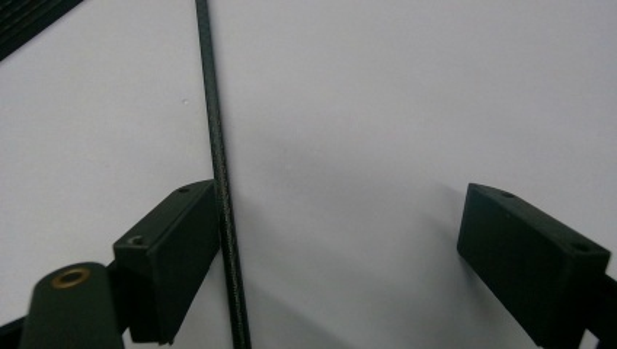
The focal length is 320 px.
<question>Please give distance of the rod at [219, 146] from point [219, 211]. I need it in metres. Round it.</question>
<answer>Roughly 0.03 metres.</answer>
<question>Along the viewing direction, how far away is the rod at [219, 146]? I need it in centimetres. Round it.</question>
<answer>It's 12 centimetres away.</answer>
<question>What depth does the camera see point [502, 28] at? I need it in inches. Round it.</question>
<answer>Maybe 6 inches.</answer>
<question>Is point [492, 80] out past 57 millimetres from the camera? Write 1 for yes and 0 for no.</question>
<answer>1</answer>
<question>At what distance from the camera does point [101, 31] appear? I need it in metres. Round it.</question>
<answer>The camera is 0.14 metres from point [101, 31].</answer>
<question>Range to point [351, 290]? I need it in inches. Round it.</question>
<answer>That's 4 inches.</answer>
